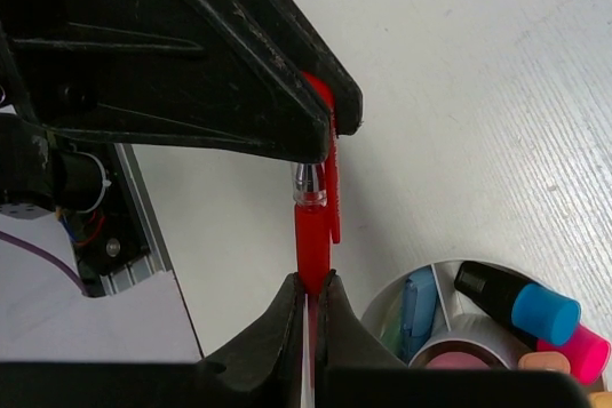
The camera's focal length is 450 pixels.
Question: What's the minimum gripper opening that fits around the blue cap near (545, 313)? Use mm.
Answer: 35 mm

